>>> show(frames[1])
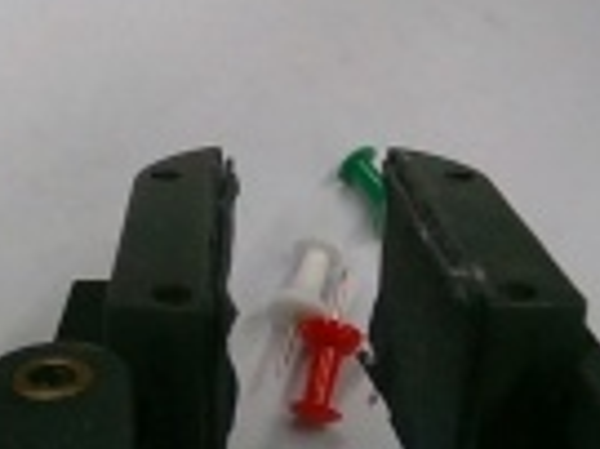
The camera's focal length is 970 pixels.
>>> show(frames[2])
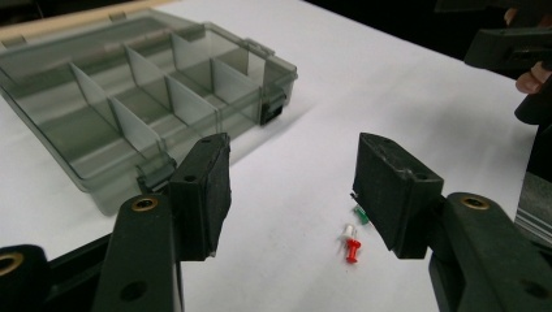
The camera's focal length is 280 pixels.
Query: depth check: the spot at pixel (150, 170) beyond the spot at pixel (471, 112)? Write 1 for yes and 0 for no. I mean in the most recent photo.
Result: 0
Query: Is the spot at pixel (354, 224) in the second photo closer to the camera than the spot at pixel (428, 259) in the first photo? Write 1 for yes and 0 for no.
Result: 0
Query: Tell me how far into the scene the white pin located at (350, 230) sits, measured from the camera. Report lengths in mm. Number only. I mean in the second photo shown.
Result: 195
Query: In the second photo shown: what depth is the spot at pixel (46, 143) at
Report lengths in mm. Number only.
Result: 172
